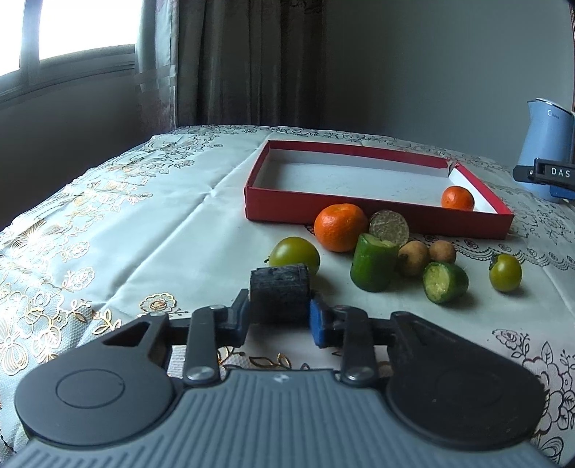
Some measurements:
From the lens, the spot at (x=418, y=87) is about 100.6cm away.
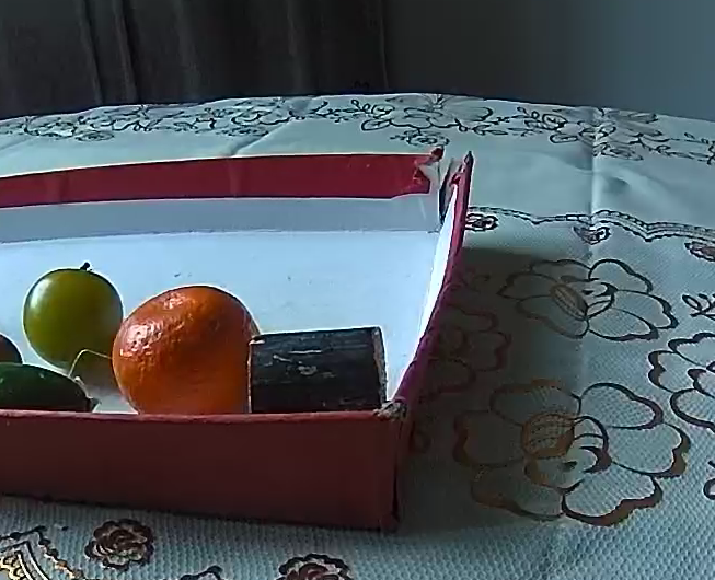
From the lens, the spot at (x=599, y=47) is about 112.3cm away.
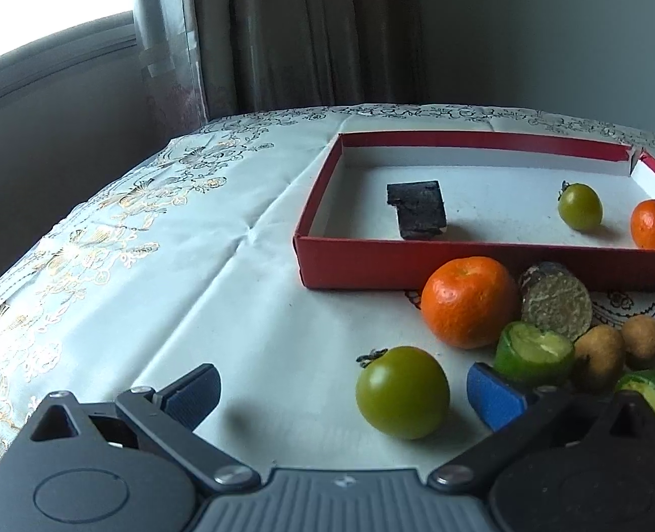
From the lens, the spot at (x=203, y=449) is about 7.0cm away.
